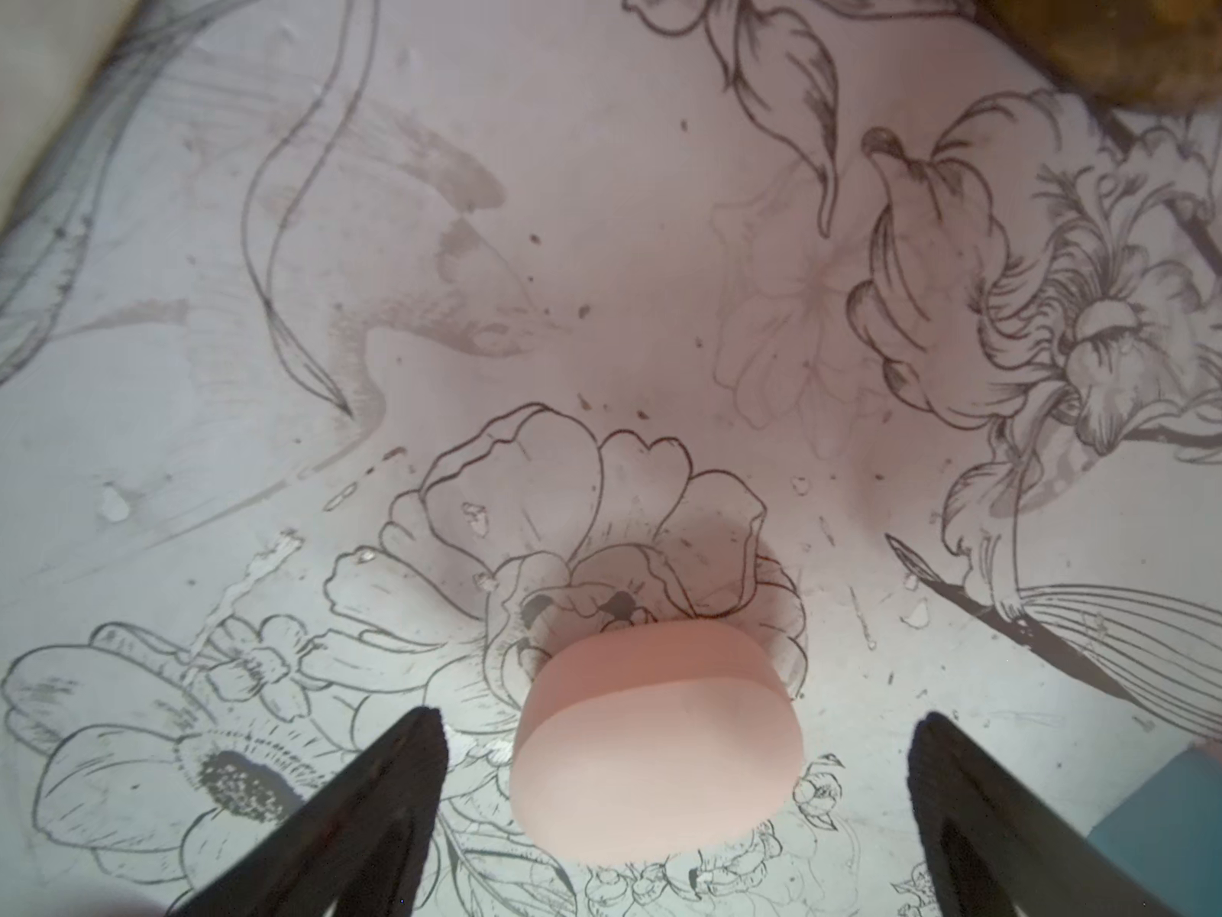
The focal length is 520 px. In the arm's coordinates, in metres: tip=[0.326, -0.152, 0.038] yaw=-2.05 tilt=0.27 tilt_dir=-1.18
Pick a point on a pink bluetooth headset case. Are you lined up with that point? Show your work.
Pink bluetooth headset case: pixel (658, 737)
Going straight down, the gripper lands at: (678, 727)
Error right in the picture ≈ -0.004 m
Error up in the picture ≈ -0.001 m
Picture right, in the arm's axes = (cos(yaw), sin(yaw)) = (cos(-2.05), sin(-2.05)) = (-0.461, -0.887)
Picture up, in the arm's axes = (-sin(yaw), cos(yaw)) = (0.887, -0.461)
Move = error right × picture right + error up × picture up = -0.004 × (-0.461, -0.887) + (-0.001) × (0.887, -0.461) = (0.001, 0.004) m
Target = tip + move = (0.326, -0.152) + (0.001, 0.004) = (0.327, -0.148) m
Distance to move = √(0.001² + 0.004²) = 0.004 m
Lined up (within 0.02 m)? 0.004 < 0.02, so yes
